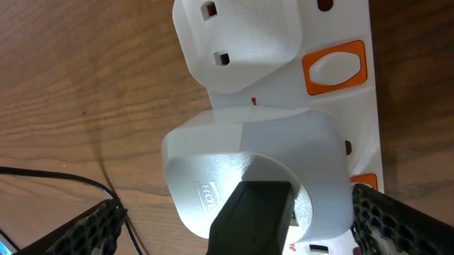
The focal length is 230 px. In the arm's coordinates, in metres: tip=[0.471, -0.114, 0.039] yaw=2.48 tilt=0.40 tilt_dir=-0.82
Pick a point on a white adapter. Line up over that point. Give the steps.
White adapter: pixel (278, 52)
Going straight down, the gripper lands at: (224, 210)
Gap right in the picture: about 0.014 m
Gap up in the picture: about 0.062 m
Picture right, in the arm's axes = (cos(yaw), sin(yaw)) = (cos(2.48), sin(2.48)) = (-0.789, 0.614)
Picture up, in the arm's axes = (-sin(yaw), cos(yaw)) = (-0.614, -0.789)
Move = gap right * picture right + gap up * picture up = 0.014 * (-0.789, 0.614) + 0.062 * (-0.614, -0.789) = (-0.049, -0.040) m
New position = tip + move = (0.471, -0.114) + (-0.049, -0.040) = (0.422, -0.154) m
Distance to move = sqrt((-0.049)^2 + (-0.040)^2) = 0.063 m
Lined up before the move (within 0.02 m)? 0.063 >= 0.02, so no
